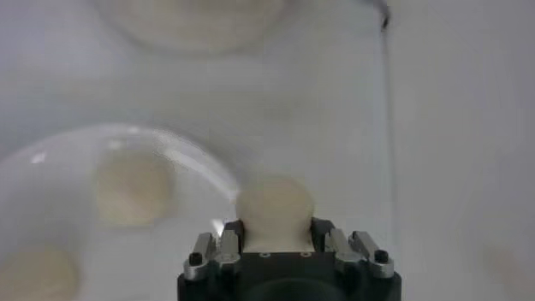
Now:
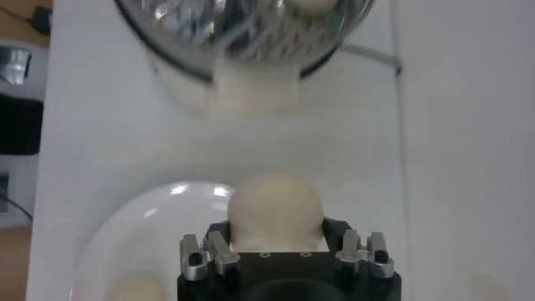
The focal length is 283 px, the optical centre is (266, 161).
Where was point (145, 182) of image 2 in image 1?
[63, 119]
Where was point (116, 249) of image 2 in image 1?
[10, 204]
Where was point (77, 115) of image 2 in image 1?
out of view
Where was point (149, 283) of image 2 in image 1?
[59, 253]
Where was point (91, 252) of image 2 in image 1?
out of view
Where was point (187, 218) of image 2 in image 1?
[119, 167]
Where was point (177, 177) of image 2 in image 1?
[108, 115]
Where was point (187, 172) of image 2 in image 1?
[122, 110]
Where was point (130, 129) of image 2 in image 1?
[44, 49]
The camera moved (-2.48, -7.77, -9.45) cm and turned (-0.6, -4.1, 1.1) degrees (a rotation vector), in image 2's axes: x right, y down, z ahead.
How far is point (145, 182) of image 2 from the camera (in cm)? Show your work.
Match in image 1: (63, 119)
Lens distortion: small
Without the rotation = (63, 119) rotated by (0.6, 4.1, -1.1) degrees = (91, 122)
Shift in y = 122 − 182 = -60 px
Pixels from centre = 122 − 161 = -39 px
Depth = (focal length × move down − pixels from centre × move ahead) / shift = (283 × (-7.77) − (-39) × (-9.45)) / (-60) = (-2198.91 − 368.55) / (-60) = -2567.46 / (-60) = 42.8 cm
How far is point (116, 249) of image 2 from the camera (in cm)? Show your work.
Match in image 1: (10, 204)
Lens distortion: small
Without the rotation = (10, 204) rotated by (0.6, 4.1, -1.1) degrees = (46, 203)
Shift in x = 46 − 116 = -70 px
Pixels from centre = 46 − 266 = -220 px
Depth = (focal length × move right − pixels from centre × move ahead) / shift = (283 × (-2.48) − (-220) × (-9.45)) / (-70) = (-701.84 − 2079) / (-70) = -2780.84 / (-70) = 39.7 cm
